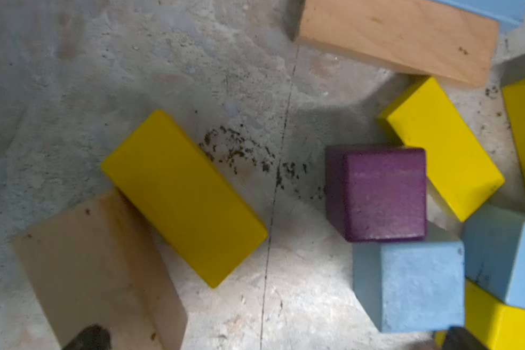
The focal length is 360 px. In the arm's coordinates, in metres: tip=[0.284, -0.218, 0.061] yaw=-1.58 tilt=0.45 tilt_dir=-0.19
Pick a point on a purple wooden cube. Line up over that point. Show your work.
Purple wooden cube: at (375, 195)
Where the gripper would land: (263, 262)
Offset right in the image ≈ 0.037 m
Offset up in the image ≈ 0.030 m
Image right, in the arm's axes = (cos(yaw), sin(yaw)) = (cos(-1.58), sin(-1.58)) = (-0.009, -1.000)
Image up, in the arm's axes = (-sin(yaw), cos(yaw)) = (1.000, -0.009)
Move = offset right × image right + offset up × image up = 0.037 × (-0.009, -1.000) + 0.030 × (1.000, -0.009) = (0.030, -0.037) m
Goal = tip + move = (0.284, -0.218) + (0.030, -0.037) = (0.314, -0.255) m
Length of the move = √(0.030² + (-0.037)²) = 0.048 m
Already lined up (within 0.02 m)? 0.048 ≥ 0.02, so no
